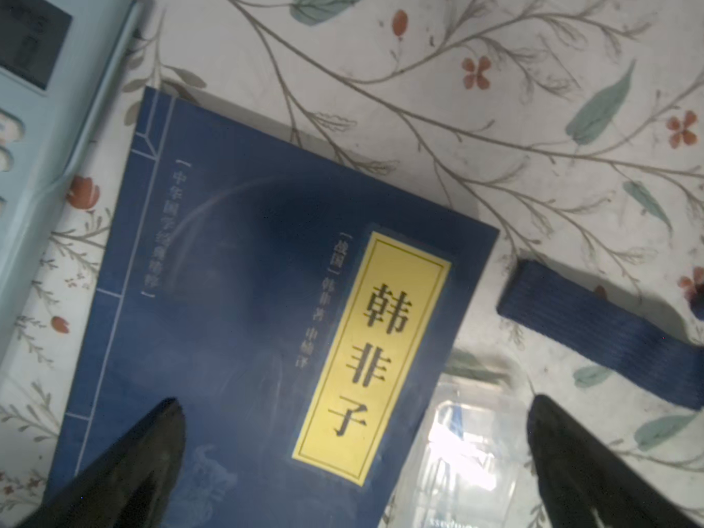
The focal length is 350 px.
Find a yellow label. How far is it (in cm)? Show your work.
Position in the image: (399, 283)
Edge pixels: (323, 469), (412, 246)
Size in the image = √((412 − 323)² + (469 − 246)²) = 240 px
Real size ≈ 9.4 cm
Distance = focal length × real size ÷ size in the image = 350 × 9.4 ÷ 240 = 13.7 cm
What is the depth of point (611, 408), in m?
0.157
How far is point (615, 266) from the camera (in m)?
0.146
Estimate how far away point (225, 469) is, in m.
0.142
